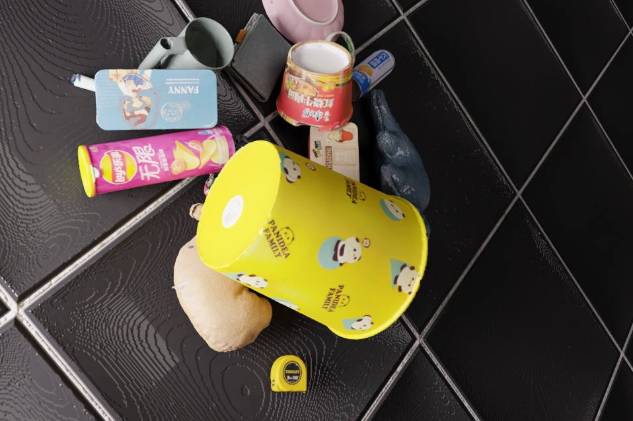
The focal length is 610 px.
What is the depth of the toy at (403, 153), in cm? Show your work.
Edge pixels: (374, 89), (429, 234)
Real size ~ 28.9 cm
Apparent size = sqrt((429 - 374)**2 + (234 - 89)**2) = 155 px
Distance = focal length * real size / apparent size = 610 * 28.9 / 155 = 113.7 cm
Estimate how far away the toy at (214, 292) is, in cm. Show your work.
Edge pixels: (179, 250), (267, 327)
Real size ~ 17.3 cm
Apparent size = sqrt((267 - 179)**2 + (327 - 250)**2) = 117 px
Distance = focal length * real size / apparent size = 610 * 17.3 / 117 = 90.2 cm
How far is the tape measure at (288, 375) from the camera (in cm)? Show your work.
Edge pixels: (269, 374), (307, 374)
Real size ~ 5.8 cm
Apparent size = 307 - 269 = 38 px
Distance = focal length * real size / apparent size = 610 * 5.8 / 38 = 93.1 cm
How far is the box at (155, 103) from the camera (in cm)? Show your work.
Edge pixels: (95, 99), (217, 100)
Real size ~ 17.6 cm
Apparent size = sqrt((217 - 95)**2 + (100 - 99)**2) = 122 px
Distance = focal length * real size / apparent size = 610 * 17.6 / 122 = 88.0 cm
